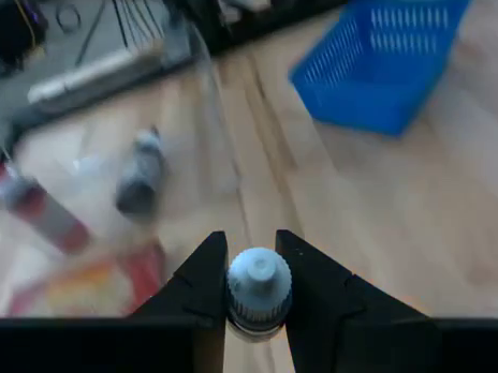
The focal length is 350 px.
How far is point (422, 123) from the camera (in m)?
0.31
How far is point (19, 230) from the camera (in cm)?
41.0
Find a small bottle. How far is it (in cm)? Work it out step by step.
Location: (17, 190)
Opposite edges: (21, 218), (44, 189)
Size in the image = sqrt((44 - 21)^2 + (218 - 189)^2) = 37 px
True size: about 3.2 cm
Depth = focal length * true size / size in the image = 350 * 3.2 / 37 = 30.3 cm
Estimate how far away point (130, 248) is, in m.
0.33
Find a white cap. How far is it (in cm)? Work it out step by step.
Location: (258, 278)
Opposite edges: (259, 248), (259, 330)
Size in the image = 330 - 248 = 82 px
True size: about 1.8 cm
Depth = focal length * true size / size in the image = 350 * 1.8 / 82 = 7.7 cm
